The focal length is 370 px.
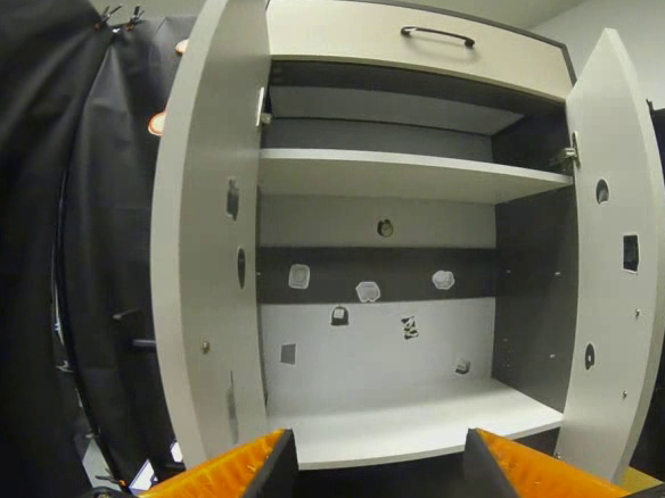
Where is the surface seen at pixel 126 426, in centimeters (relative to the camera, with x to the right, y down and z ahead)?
(-48.8, 43.9, 64.1)

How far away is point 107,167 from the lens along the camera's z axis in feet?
2.208

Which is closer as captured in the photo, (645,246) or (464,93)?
(645,246)

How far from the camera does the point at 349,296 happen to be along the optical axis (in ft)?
2.226

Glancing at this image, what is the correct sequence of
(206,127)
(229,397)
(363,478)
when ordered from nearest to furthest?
(206,127) → (229,397) → (363,478)

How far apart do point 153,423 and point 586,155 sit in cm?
102.2

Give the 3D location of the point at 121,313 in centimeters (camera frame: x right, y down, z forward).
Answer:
(-45.5, 14.3, 67.3)

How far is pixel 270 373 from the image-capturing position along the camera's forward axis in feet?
2.140

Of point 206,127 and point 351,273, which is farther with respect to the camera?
point 351,273

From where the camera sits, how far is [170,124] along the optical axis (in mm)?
156

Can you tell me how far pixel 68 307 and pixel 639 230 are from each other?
1.000m

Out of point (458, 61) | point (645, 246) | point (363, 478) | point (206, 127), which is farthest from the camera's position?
point (363, 478)

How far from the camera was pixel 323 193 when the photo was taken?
0.681m

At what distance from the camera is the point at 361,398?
24.84 inches

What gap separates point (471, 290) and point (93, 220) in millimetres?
819

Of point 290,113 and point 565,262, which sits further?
point 290,113

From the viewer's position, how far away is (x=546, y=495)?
0.071 meters

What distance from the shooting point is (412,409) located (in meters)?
0.565

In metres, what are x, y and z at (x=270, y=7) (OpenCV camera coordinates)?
(-0.105, -0.400, 0.415)

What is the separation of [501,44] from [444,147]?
30.4 centimetres

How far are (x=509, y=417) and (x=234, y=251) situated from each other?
518 mm

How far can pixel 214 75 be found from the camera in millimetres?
183

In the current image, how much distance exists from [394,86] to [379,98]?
0.071 m
